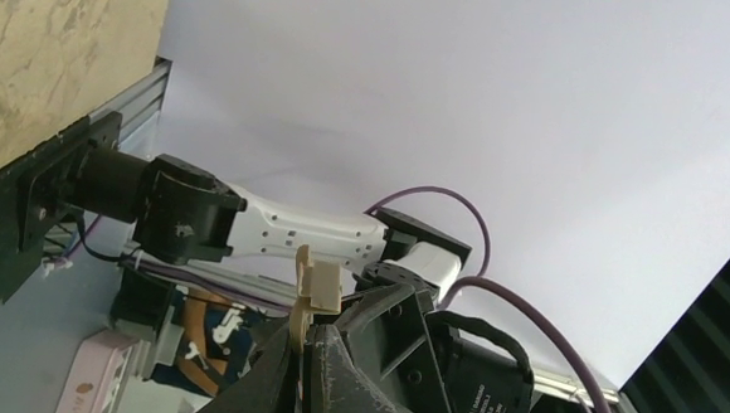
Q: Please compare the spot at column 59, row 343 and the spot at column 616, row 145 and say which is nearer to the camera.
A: Pretty sure it's the spot at column 59, row 343.
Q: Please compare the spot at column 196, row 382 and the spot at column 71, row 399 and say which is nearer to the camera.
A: Pretty sure it's the spot at column 71, row 399.
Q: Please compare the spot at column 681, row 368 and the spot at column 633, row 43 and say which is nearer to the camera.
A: Pretty sure it's the spot at column 633, row 43.
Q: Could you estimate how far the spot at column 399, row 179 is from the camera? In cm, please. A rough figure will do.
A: Approximately 82 cm.
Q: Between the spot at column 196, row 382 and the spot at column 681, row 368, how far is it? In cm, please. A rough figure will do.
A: ~216 cm
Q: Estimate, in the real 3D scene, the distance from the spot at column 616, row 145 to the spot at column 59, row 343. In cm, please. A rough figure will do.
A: It comes to 80 cm.
